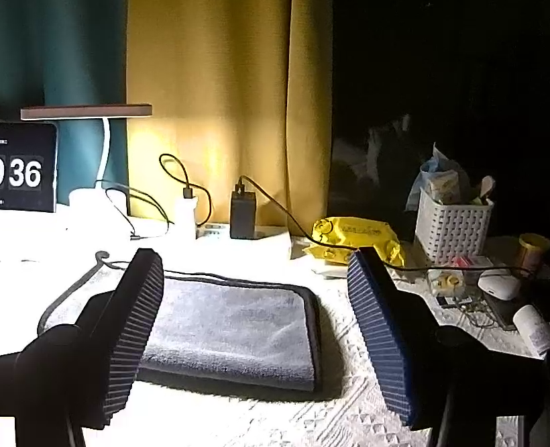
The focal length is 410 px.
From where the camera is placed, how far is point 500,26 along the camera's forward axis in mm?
575

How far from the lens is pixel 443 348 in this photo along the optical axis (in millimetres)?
81

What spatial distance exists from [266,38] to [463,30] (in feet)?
1.092

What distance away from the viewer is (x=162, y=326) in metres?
0.452

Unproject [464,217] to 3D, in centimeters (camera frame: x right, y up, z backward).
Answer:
(28.0, -0.1, -57.0)

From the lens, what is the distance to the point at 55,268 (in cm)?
52.7

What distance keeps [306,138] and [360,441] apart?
433 millimetres

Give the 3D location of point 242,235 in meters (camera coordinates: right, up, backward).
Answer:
(-0.050, -0.018, -0.636)

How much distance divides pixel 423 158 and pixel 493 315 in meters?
0.290

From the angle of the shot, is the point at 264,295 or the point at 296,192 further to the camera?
the point at 296,192

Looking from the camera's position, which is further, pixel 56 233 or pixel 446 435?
pixel 56 233

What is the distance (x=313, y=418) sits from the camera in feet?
1.177

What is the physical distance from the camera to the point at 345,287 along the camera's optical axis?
57.7 centimetres

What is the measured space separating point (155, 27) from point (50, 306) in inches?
16.37

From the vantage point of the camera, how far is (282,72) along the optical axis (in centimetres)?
56.8

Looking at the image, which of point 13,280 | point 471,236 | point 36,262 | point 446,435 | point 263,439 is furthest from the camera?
point 471,236

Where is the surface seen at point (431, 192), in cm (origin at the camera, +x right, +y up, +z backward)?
(23.4, 3.9, -58.7)

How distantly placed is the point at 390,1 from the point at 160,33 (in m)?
0.360

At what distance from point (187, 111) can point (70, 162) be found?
230mm

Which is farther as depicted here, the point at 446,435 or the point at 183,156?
the point at 183,156

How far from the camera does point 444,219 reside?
22.54 inches

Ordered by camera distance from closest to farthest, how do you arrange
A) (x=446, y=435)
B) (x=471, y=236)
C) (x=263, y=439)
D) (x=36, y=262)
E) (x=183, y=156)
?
(x=446, y=435), (x=263, y=439), (x=36, y=262), (x=471, y=236), (x=183, y=156)

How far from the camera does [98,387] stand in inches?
2.82
